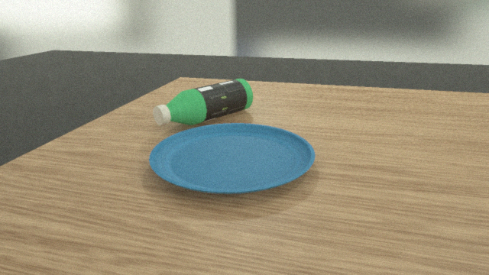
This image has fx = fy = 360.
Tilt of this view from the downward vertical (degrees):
68
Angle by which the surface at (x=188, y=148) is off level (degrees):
2
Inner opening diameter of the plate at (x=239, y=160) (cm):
19.9
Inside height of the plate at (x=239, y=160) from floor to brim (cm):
1.1
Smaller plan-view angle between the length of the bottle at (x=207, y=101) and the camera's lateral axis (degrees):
44
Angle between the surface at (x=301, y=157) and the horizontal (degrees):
23
